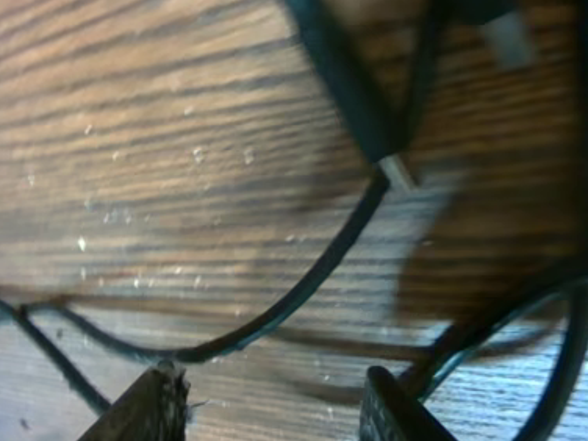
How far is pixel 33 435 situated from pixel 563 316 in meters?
0.207

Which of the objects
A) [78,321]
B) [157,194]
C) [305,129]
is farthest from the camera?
[78,321]

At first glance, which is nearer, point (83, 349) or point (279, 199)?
point (279, 199)

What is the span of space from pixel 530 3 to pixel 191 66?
0.063 m

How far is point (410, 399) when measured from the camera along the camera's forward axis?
0.079 metres

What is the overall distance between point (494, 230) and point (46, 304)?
13.9 centimetres

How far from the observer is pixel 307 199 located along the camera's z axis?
10.5cm

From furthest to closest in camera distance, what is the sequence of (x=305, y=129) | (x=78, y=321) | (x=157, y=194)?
1. (x=78, y=321)
2. (x=157, y=194)
3. (x=305, y=129)

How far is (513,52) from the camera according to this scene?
0.078m

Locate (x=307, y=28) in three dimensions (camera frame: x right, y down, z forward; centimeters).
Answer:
(0.2, -3.4, 8.9)

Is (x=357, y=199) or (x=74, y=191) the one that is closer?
(x=357, y=199)

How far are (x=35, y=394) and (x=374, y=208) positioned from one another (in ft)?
0.536

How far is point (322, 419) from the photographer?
131 millimetres

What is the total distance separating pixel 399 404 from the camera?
7.8 centimetres

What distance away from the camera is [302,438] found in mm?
137

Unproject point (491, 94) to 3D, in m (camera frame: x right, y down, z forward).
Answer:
(0.032, -0.020, 0.082)

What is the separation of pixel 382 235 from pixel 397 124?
2.3 cm

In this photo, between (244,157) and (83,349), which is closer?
(244,157)

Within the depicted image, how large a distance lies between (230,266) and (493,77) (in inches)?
2.80

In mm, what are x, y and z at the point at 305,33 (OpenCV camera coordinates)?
(2, -34, 90)

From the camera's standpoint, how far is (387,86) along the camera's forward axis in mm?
88

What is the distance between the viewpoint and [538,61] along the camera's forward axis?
77 millimetres

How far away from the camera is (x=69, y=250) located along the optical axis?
14.6 centimetres
